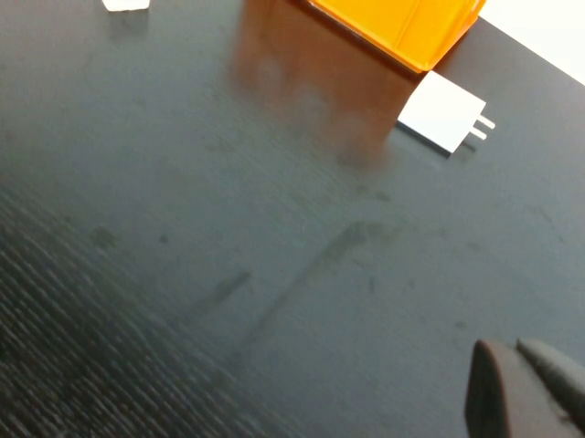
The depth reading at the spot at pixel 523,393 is 9.1 cm.
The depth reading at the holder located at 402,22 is 47.9 cm.
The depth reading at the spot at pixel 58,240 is 31.4 cm.
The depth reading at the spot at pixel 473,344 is 35.4 cm.
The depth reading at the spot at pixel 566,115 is 53.5 cm.
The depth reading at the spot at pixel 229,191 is 36.7 cm.
